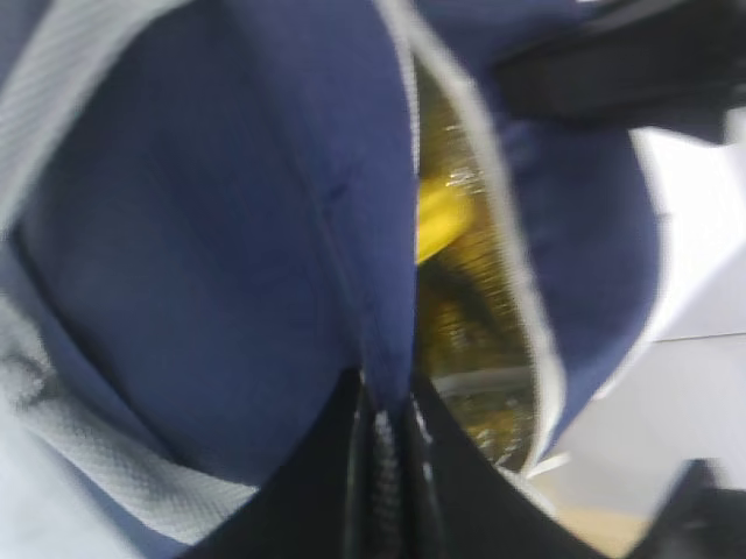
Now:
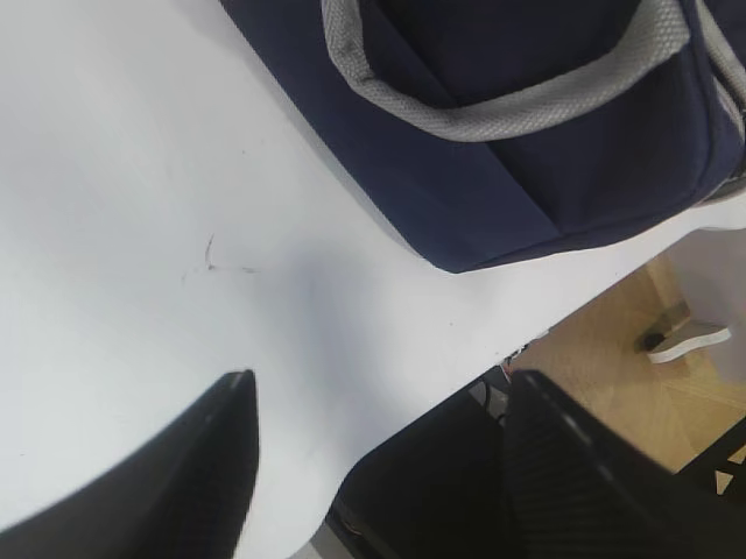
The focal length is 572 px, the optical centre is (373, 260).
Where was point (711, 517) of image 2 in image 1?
on the gripper
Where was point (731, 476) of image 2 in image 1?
out of view
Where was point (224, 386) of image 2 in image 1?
on the gripper
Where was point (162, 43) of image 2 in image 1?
out of view
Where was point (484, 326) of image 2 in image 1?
out of view
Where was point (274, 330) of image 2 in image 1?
out of view
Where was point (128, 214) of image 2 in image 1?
out of view
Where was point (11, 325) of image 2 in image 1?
out of view
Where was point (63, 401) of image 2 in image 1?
out of view
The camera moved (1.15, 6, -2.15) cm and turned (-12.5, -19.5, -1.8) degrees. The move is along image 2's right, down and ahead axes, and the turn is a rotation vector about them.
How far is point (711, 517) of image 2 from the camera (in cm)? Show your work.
In image 1: it moves with the camera, so can't triangulate
Estimated depth ~ 6.9 cm
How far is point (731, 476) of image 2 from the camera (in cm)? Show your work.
In image 1: out of view, so can't triangulate
Estimated depth ~ 55.5 cm
